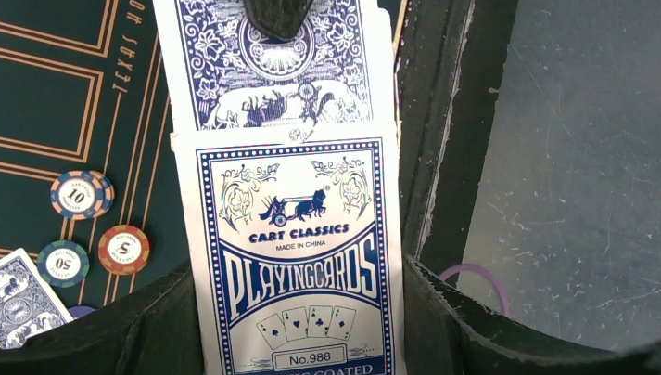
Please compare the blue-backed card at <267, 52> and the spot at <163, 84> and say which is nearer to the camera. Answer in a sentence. Comparing the blue-backed card at <267, 52> with the spot at <163, 84>, the nearer to the camera is the blue-backed card at <267, 52>.
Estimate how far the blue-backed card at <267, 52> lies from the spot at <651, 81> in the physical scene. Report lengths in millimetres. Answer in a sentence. The segment joining the spot at <651, 81> and the blue-backed card at <267, 52> has a length of 508 millimetres.
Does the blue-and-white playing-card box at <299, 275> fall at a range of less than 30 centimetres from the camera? Yes.
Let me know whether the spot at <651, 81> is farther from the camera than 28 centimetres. Yes.
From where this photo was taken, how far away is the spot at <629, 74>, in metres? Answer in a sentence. The distance from the camera to the spot at <629, 74> is 0.44 metres.
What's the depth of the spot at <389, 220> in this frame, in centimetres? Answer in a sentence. From where the picture was taken, the spot at <389, 220> is about 12 centimetres away.
